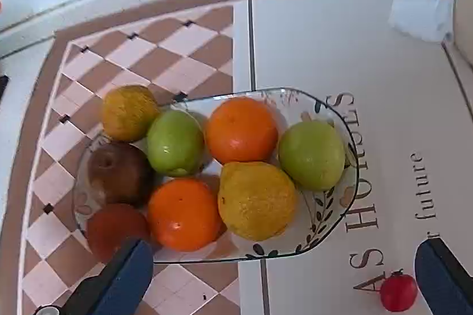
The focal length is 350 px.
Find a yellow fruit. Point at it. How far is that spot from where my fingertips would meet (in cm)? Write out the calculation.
Where the fingertips would meet: pixel (285, 241), depth ≈ 12.9 cm
Yellow fruit: pixel (257, 198), depth ≈ 25.0 cm
Forward = object depth − fingertip depth = 25.0 − 12.9 = 12.1 cm
Right of the fingertips ≈ -1.9 cm
Down from the fingertips ≈ 0.2 cm
Total distance = √(forward² + right² + down²) = √(12.1² + (-1.9)² + 0.2²) = 12.2 cm
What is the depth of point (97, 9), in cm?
45.4
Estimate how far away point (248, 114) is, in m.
0.292
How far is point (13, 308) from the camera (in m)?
0.283
